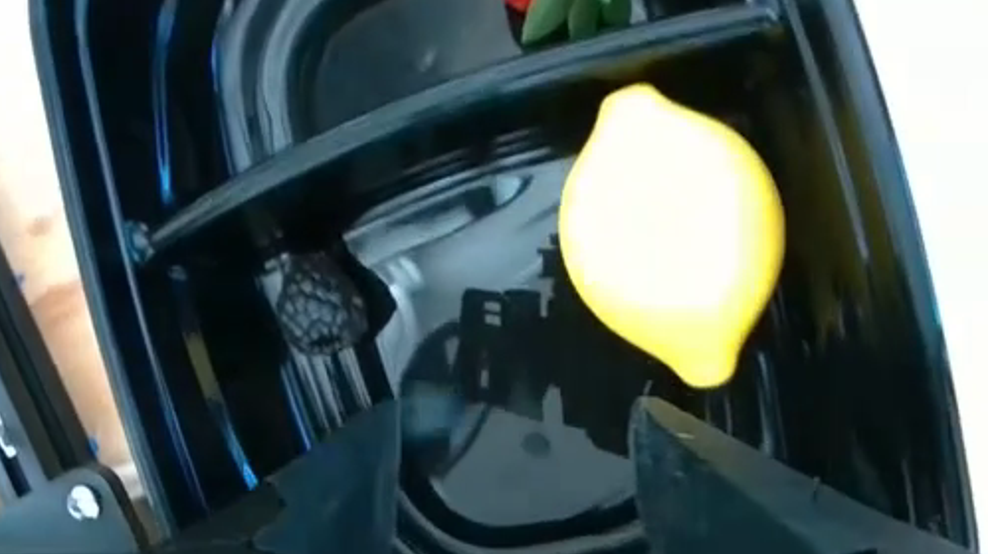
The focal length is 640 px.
Which has more distance from the camera: the dark berry or the yellow lemon?
A. the dark berry
B. the yellow lemon
-> A
the yellow lemon how wide
A. 4 cm
B. 18 cm
C. 9 cm
-> A
